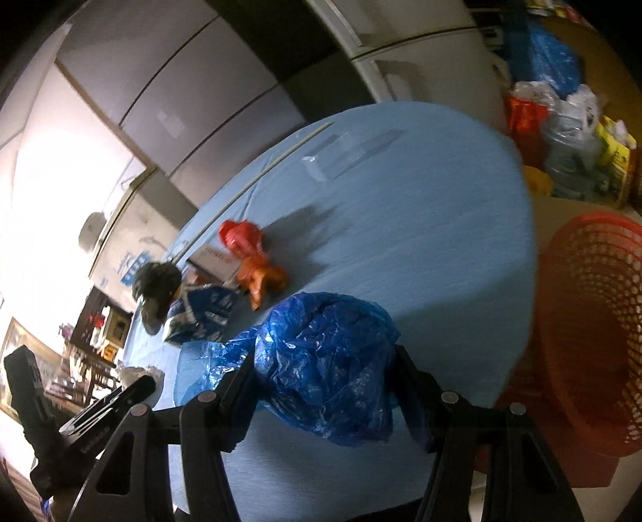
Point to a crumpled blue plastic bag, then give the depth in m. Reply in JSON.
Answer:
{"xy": [329, 361], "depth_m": 0.082}

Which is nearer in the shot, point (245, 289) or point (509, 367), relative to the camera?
point (509, 367)

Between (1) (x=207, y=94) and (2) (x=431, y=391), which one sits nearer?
(2) (x=431, y=391)

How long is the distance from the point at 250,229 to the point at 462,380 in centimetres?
25.6

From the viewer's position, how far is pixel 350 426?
74 mm

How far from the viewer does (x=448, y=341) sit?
0.432 feet

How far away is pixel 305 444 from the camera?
5.48 inches

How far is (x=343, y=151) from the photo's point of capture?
31.5cm

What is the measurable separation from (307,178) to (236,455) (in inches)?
15.02

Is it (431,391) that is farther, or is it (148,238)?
(148,238)

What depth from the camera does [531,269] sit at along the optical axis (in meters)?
0.121

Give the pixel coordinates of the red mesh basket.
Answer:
(589, 321)

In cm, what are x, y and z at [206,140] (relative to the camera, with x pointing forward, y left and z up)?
(69.3, 41.4, 49.9)

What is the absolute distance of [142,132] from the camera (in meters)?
0.603

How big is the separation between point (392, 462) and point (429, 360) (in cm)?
6.4

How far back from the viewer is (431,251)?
174mm

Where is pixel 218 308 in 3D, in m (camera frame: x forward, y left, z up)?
(0.256, 0.117, -0.029)

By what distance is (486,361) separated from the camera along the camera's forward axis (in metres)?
0.112

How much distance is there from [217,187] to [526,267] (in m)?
0.981
